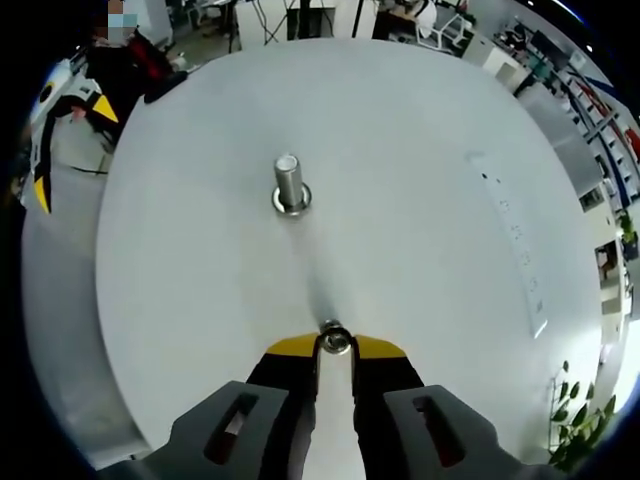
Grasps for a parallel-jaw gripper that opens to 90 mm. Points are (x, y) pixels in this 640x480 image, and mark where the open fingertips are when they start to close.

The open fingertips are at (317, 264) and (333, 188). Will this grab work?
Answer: No

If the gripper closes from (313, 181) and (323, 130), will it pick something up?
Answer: No

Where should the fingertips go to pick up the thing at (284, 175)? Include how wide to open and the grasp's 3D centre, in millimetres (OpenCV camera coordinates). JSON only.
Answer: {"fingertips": [[283, 222], [302, 157]], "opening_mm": 63, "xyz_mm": [-27, -46, 165]}

